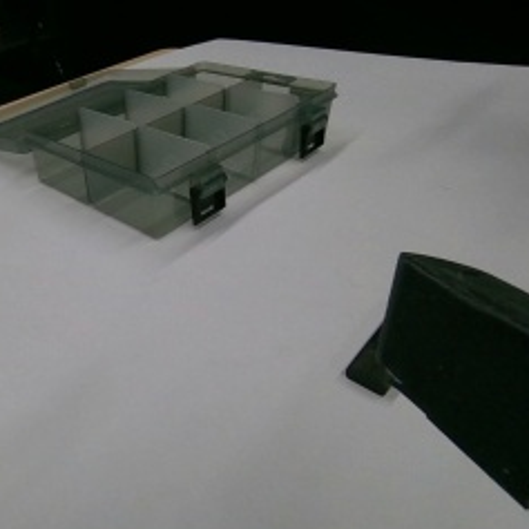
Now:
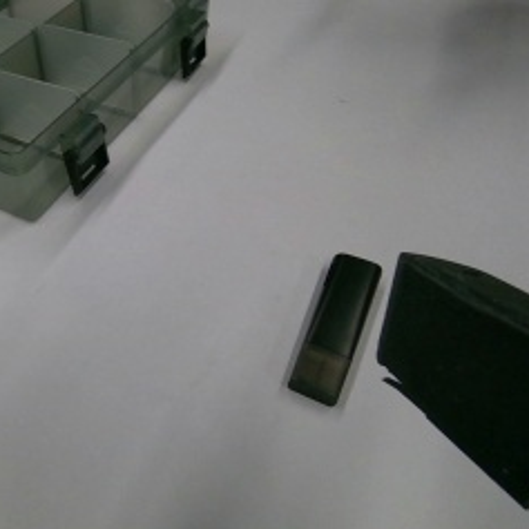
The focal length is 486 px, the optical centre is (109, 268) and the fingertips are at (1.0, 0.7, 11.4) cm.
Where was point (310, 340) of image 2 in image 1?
[372, 344]
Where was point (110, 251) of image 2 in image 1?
[214, 266]
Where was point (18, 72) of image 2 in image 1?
[166, 131]
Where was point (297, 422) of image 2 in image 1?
[351, 407]
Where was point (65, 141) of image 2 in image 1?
[193, 179]
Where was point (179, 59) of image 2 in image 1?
[299, 143]
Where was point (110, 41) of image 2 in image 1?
[241, 118]
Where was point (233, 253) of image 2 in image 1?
[317, 281]
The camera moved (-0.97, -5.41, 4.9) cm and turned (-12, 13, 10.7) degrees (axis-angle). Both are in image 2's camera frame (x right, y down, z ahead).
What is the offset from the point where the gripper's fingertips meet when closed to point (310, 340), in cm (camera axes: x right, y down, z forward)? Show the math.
In image 1: (372, 344)
Lens distortion: small
With the camera's turn undone = (372, 344) rotated by (12, -13, -10.7) degrees = (243, 204)
Disparity in y = 204 − 340 = -136 px
Pixels from centre = 204 − 268 = -64 px
Depth = (focal length × move down − pixels from centre × move ahead) / disparity = (486 × (-5.41) − (-64) × 4.9) / (-136) = (-2629.26 − (-313.6)) / (-136) = -2315.66 / (-136) = 17.0 cm
Right of the camera = (x − centre x) × depth / focal length = (310 − 109) × 17.0 / 486 = 7.0 cm
Down from the camera = (y − centre y) × depth / focal length = (340 − 268) × 17.0 / 486 = 2.5 cm
From the fingertips = (right, down, depth) − fingertips = (7.0, 2.5, 17.0) − (1.0, 0.7, 11.4) = (6.0, 1.8, 5.6) cm
Is that point where the fingertips would close? no
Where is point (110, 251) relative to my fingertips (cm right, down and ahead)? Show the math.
In image 1: (214, 266)
Lens distortion: small
With the camera's turn undone = (214, 266) rotated by (12, -13, -10.7) degrees = (92, 155)
Disparity in y = 155 − 251 = -96 px
Pixels from centre = 155 − 268 = -113 px
Depth = (focal length × move down − pixels from centre × move ahead) / disparity = (486 × (-5.41) − (-113) × 4.9) / (-96) = (-2629.26 − (-553.7)) / (-96) = -2075.56 / (-96) = 21.6 cm
Right of the camera = (x − centre x) × depth / focal length = (110 − 109) × 21.6 / 486 = 0.0 cm
Down from the camera = (y − centre y) × depth / focal length = (251 − 268) × 21.6 / 486 = -0.8 cm
From the fingertips = (right, down, depth) − fingertips = (0.0, -0.8, 21.6) − (1.0, 0.7, 11.4) = (-1.0, -1.5, 10.2) cm
Is that point where the fingertips would close? no
